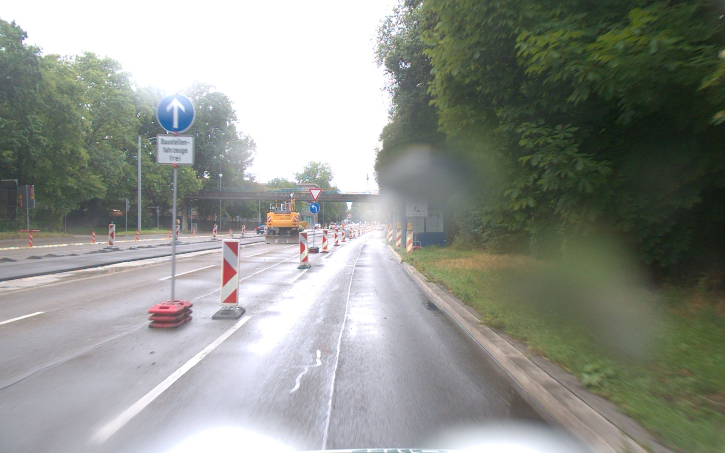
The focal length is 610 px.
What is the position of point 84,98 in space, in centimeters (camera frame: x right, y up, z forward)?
(-2338, 972, 5012)

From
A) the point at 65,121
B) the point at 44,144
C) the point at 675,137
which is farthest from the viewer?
the point at 65,121

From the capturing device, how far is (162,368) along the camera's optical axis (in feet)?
21.6

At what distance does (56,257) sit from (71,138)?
91.2 ft

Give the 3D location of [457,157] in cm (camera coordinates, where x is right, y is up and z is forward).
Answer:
(182, 126, 1236)

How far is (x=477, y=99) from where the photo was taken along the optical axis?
38.1 feet

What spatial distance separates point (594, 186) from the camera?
10.9m

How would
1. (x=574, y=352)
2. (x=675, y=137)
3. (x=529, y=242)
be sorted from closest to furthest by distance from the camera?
(x=574, y=352)
(x=675, y=137)
(x=529, y=242)

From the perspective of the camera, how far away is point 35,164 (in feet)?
155

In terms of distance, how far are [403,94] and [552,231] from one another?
27472mm

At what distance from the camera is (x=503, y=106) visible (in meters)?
11.4

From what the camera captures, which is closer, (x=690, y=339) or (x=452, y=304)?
(x=690, y=339)

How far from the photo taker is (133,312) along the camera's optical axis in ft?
35.4

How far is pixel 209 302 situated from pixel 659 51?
8995mm

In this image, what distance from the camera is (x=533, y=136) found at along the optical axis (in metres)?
10.2

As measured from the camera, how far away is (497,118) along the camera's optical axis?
1174 cm

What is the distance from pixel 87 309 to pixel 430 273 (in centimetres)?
1059

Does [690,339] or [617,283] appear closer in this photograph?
[690,339]

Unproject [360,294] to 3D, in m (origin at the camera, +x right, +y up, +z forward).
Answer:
(-0.18, -1.60, 14.23)

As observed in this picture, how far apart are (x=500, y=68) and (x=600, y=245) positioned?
3.44 m

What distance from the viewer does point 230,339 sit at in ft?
27.5

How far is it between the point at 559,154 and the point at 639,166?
4.29 ft
